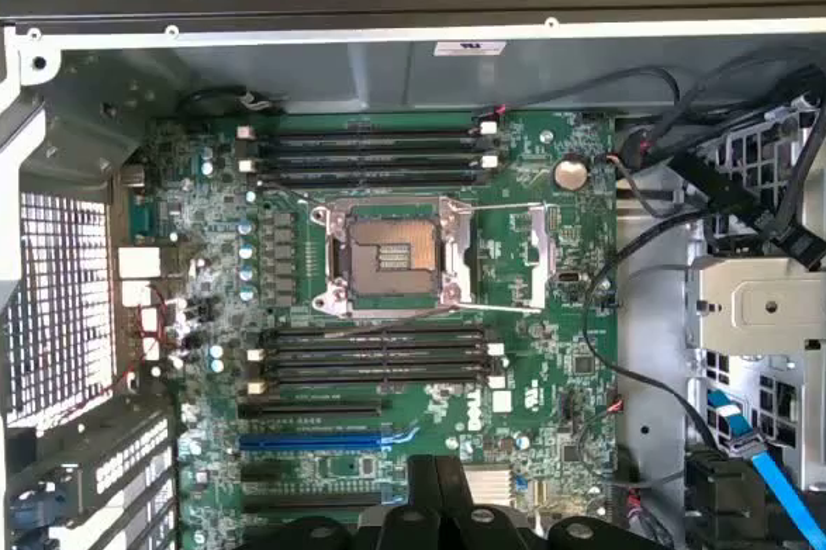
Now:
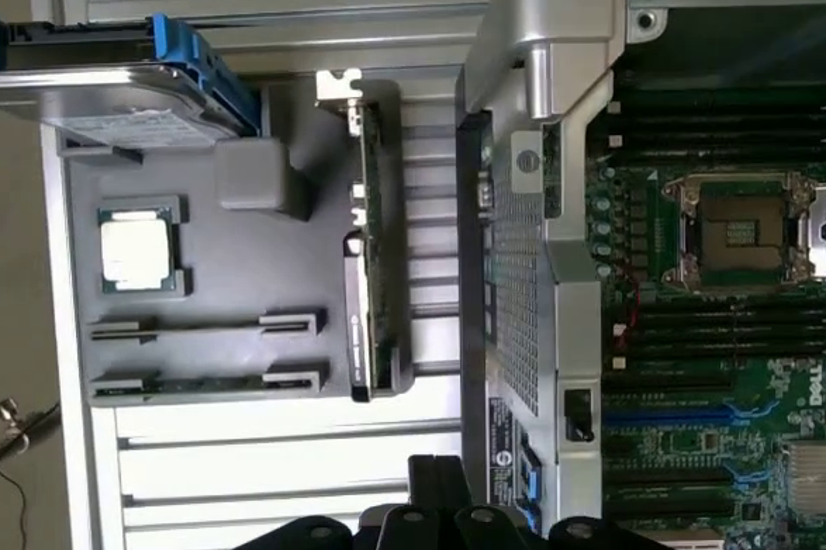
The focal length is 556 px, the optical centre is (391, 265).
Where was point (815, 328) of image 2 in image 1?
[472, 353]
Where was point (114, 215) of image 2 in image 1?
out of view
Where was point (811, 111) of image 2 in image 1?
[461, 134]
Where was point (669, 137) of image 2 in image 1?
[317, 160]
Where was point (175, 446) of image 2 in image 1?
out of view
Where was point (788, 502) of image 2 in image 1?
hidden
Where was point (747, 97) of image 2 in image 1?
[396, 120]
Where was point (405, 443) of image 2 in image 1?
hidden
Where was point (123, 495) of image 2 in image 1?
out of view
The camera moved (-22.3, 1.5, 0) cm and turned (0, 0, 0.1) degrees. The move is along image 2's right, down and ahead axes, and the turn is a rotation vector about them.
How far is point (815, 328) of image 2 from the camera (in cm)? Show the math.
Same point in image 1: (472, 353)
Lens distortion: small
Corrected for the turn = (472, 353) rotated by (0, 0, -0.1) degrees = (472, 353)
Disparity in x = 472 − 815 = -343 px
Pixels from centre = 472 − 391 = 81 px
Depth = (focal length × move right − pixels from centre × move ahead) ÷ disparity = (556 × (-22.3) − 81 × 0) ÷ (-343) = (-12398.8 − 0) ÷ (-343) = -12398.8 ÷ (-343) = 36.1 cm
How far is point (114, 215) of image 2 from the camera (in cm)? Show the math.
Same point in image 1: out of view, so can't triangulate
Estimated depth ≈ 35.0 cm
